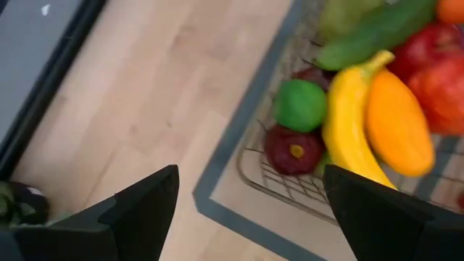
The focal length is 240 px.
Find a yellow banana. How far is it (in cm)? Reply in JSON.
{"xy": [344, 135], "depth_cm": 21.9}
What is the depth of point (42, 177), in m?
0.34
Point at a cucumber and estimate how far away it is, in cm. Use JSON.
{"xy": [384, 30], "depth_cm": 22.8}
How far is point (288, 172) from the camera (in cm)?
25.5
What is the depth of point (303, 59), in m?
0.33
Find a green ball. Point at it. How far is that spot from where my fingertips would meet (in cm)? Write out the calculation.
Where the fingertips would meet: pixel (255, 173), depth ≈ 11.0 cm
Green ball: pixel (300, 102), depth ≈ 20.6 cm
Forward = object depth − fingertip depth = 20.6 − 11.0 = 9.6 cm
Right of the fingertips ≈ 4.9 cm
Down from the fingertips ≈ -4.6 cm
Distance = √(forward² + right² + down²) = √(9.6² + 4.9² + (-4.6)²) = 11.7 cm
